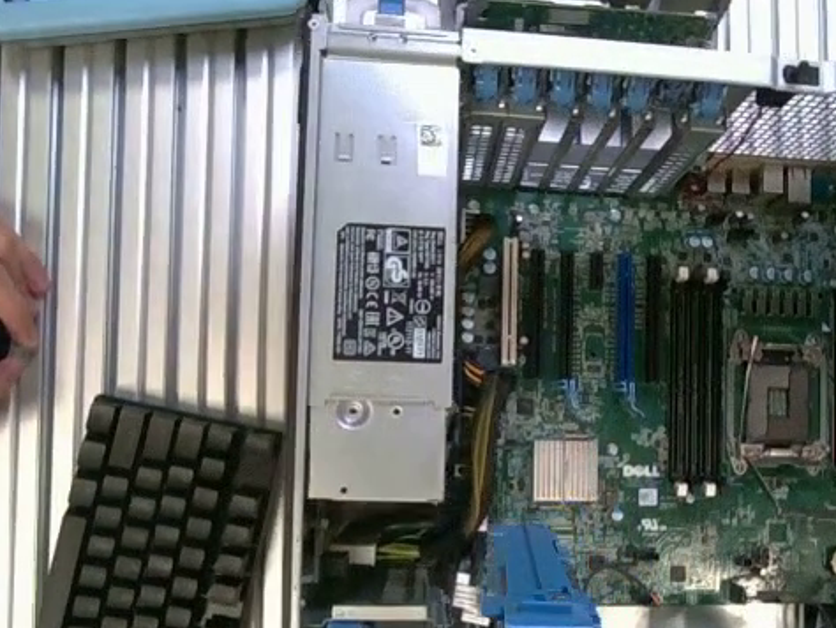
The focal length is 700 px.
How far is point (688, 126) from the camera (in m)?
0.386
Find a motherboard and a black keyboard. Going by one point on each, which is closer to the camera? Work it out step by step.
Motherboard: at (699, 433), depth ≈ 49.0 cm
Black keyboard: at (159, 551), depth ≈ 44.3 cm
Comparison: 44.3 < 49.0
Closer: black keyboard
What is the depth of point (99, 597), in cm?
43.9
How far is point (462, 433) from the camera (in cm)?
41.5
